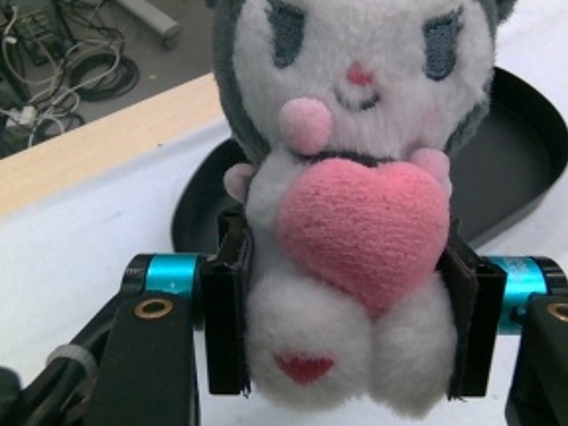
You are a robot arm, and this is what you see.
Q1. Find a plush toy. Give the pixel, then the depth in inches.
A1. (348, 188), 2 in

